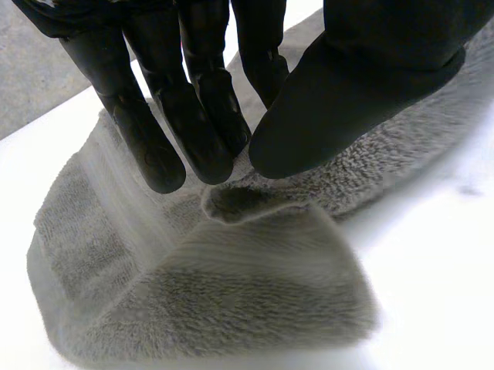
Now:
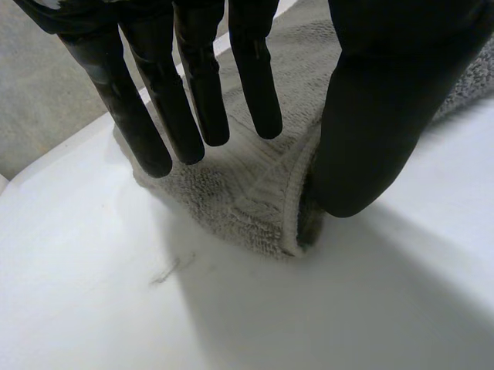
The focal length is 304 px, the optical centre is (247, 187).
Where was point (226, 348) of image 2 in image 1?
out of view
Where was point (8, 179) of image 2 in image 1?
out of view
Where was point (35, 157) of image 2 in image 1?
out of view
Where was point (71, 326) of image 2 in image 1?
out of view
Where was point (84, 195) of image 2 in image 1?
out of view
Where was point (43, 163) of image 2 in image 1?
out of view
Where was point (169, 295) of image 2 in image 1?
out of view
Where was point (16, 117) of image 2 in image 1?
out of view
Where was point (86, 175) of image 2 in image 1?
out of view
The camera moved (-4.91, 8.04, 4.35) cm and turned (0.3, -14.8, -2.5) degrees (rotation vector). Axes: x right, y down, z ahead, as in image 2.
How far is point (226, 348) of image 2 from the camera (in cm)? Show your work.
Same point in image 1: out of view, so can't triangulate
Depth by eye: about 10.8 cm
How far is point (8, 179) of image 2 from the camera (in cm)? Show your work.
Same point in image 1: out of view, so can't triangulate
Depth by eye: about 60.9 cm
